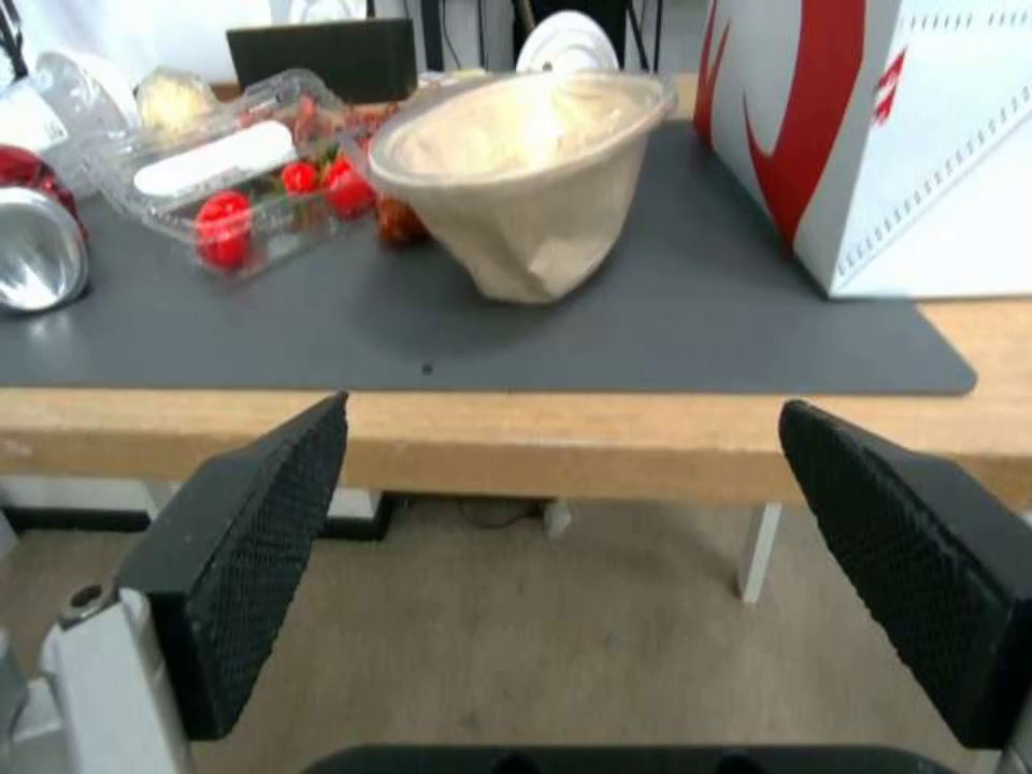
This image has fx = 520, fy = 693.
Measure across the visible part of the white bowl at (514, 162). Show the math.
Real span ≈ 14.3 cm
Edge pixels: (400, 114), (627, 210)
Span in the image = √((627 − 400)² + (210 − 114)²) = 246 px
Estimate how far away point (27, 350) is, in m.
0.283
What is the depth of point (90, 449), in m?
0.244
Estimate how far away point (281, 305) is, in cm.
30.7
